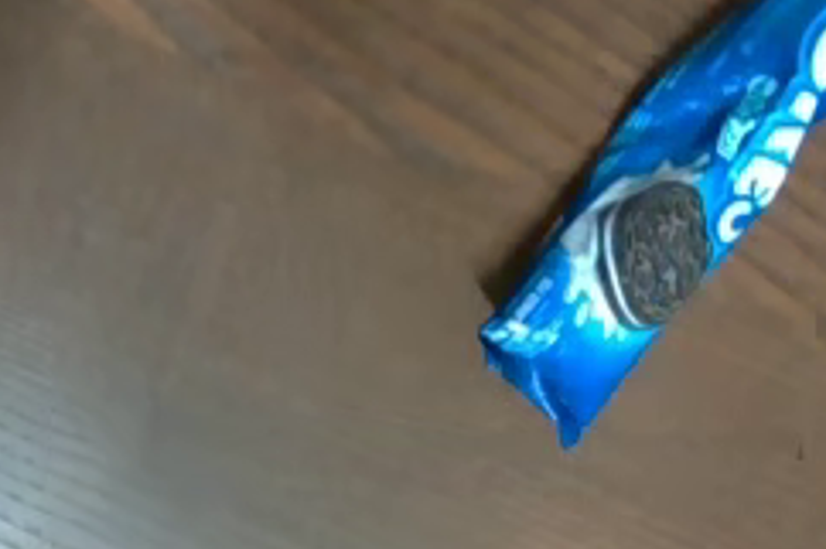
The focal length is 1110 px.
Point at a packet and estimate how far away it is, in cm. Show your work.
Location: (820, 46)
Edges: (638, 101), (760, 216)
Size in pixels = √((760 − 638)² + (216 − 101)²) = 168 px
Physical size ≈ 5.4 cm
Distance = focal length × physical size ÷ size in pixels = 1110 × 5.4 ÷ 168 = 35.7 cm
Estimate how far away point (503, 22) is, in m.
0.368
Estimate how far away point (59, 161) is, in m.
0.356
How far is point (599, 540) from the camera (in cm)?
38.9
